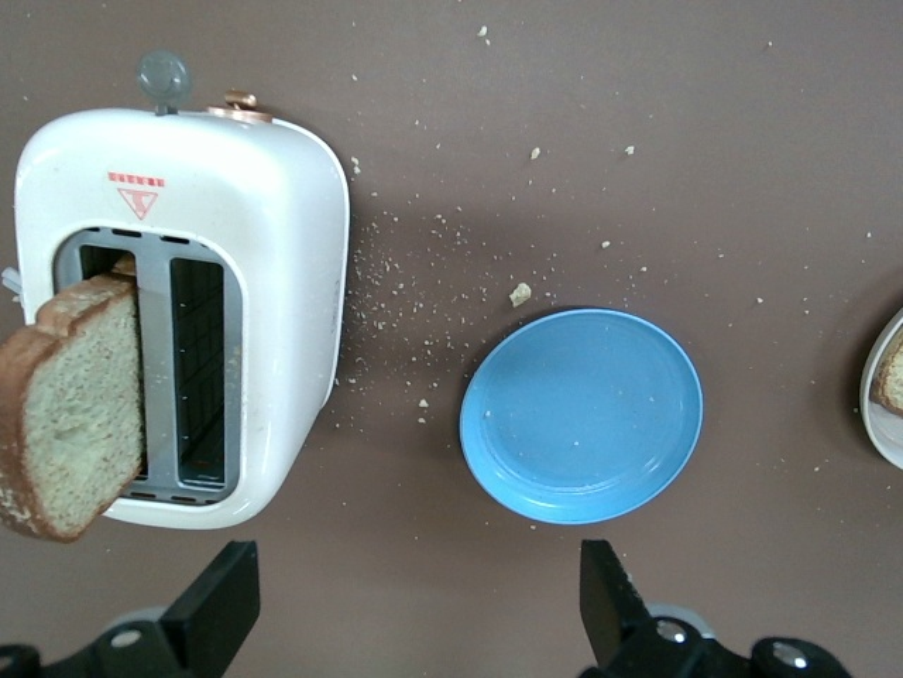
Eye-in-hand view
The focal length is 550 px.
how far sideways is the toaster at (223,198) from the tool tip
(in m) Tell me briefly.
Roughly 0.094 m to the left for the toaster.
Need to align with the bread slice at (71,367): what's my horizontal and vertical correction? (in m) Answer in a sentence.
You'd go 0.151 m to the left and 0.047 m up.
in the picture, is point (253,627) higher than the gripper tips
No.
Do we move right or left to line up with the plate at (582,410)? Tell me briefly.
Looks like right.
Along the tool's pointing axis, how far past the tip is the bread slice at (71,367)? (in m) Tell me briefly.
Still 0.067 m.
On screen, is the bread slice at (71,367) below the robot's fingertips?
No.
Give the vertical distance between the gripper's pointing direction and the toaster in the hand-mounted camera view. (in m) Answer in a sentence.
Moving 0.120 m up aligns it.
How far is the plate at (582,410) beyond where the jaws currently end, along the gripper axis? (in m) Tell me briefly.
0.295 m ahead.
